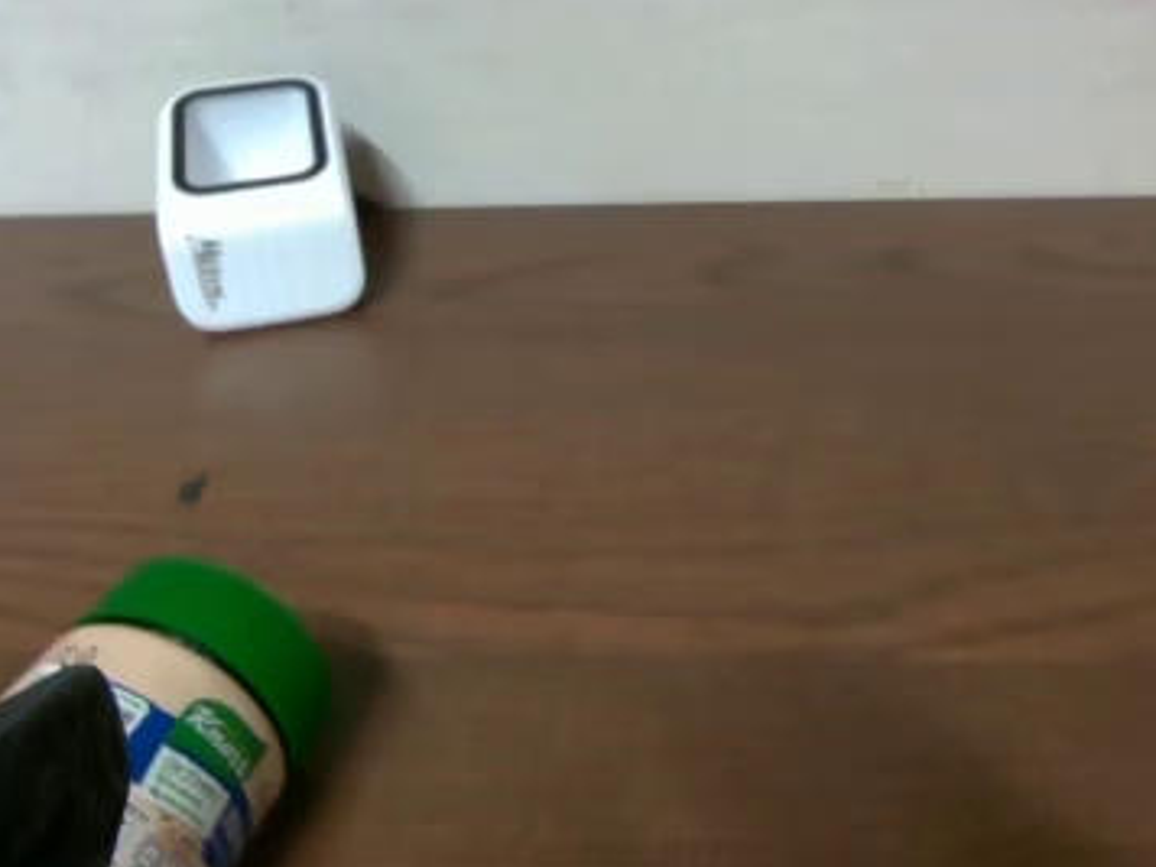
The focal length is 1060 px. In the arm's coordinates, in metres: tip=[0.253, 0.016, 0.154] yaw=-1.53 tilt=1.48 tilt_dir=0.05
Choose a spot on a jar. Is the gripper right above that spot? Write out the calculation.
Jar: at (206, 657)
Where the gripper would land: below the picture
Error right in the picture ~ -0.107 m
Error up in the picture ~ 0.113 m
Picture right, in the arm's axes = (cos(yaw), sin(yaw)) = (cos(-1.53), sin(-1.53)) = (0.041, -0.999)
Picture up, in the arm's axes = (-sin(yaw), cos(yaw)) = (0.999, 0.041)
Move = error right * picture right + error up * picture up = -0.107 * (0.041, -0.999) + 0.113 * (0.999, 0.041) = (0.108, 0.112) m
Goal = tip + move = (0.253, 0.016) + (0.108, 0.112) = (0.361, 0.128) m
Distance to move = sqrt(0.108**2 + 0.112**2) = 0.156 m
Lined up (within 0.02 m)? 0.156 >= 0.02, so no
